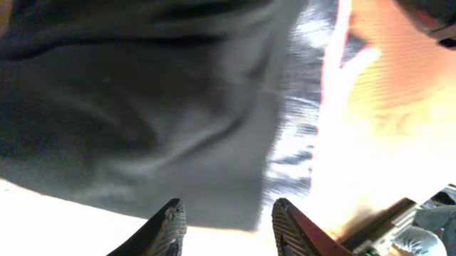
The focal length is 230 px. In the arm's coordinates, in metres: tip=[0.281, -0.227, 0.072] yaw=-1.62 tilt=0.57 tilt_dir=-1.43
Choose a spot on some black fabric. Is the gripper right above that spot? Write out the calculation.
Black fabric: pixel (140, 84)
Spot straight below the gripper: (166, 143)
Offset right in the picture ≈ -0.012 m
Offset up in the picture ≈ 0.040 m
Picture right, in the arm's axes = (cos(yaw), sin(yaw)) = (cos(-1.62), sin(-1.62)) = (-0.049, -0.999)
Picture up, in the arm's axes = (-sin(yaw), cos(yaw)) = (0.999, -0.049)
Move = offset right × picture right + offset up × picture up = -0.012 × (-0.049, -0.999) + 0.040 × (0.999, -0.049) = (0.041, 0.010) m
Target = tip + move = (0.281, -0.227) + (0.041, 0.010) = (0.322, -0.217) m
Length of the move = √(0.041² + 0.010²) = 0.042 m
Lined up (within 0.02 m)? 0.042 ≥ 0.02, so no
